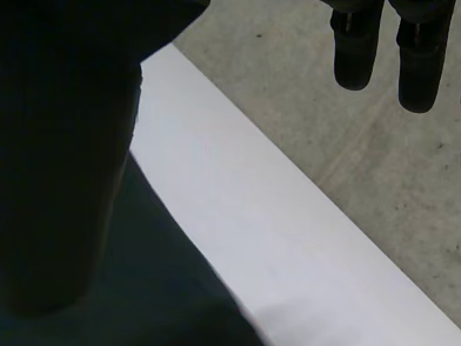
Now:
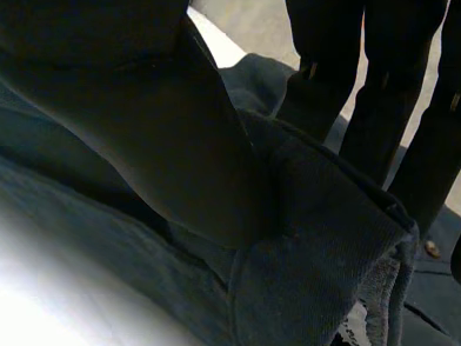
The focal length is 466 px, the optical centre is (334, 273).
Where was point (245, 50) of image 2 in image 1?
hidden
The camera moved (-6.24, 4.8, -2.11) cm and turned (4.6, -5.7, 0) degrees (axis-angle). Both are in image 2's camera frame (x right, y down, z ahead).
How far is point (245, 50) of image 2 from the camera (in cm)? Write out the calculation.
Same point in image 1: hidden, so can't triangulate
Estimated depth ≈ 81.6 cm
